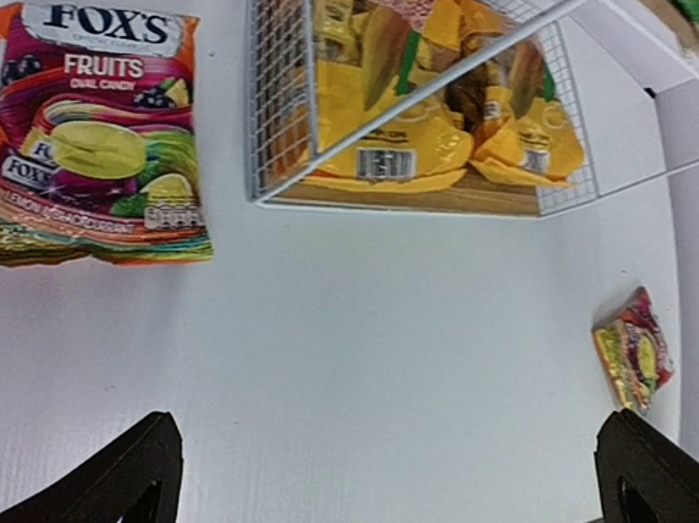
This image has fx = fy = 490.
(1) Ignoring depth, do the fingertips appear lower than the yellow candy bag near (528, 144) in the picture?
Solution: Yep
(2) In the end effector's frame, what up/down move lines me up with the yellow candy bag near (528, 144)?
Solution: 39 mm down
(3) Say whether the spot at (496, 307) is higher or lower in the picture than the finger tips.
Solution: Higher
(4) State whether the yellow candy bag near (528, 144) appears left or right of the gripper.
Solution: Right
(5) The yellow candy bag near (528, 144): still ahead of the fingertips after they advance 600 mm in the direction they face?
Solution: Nope
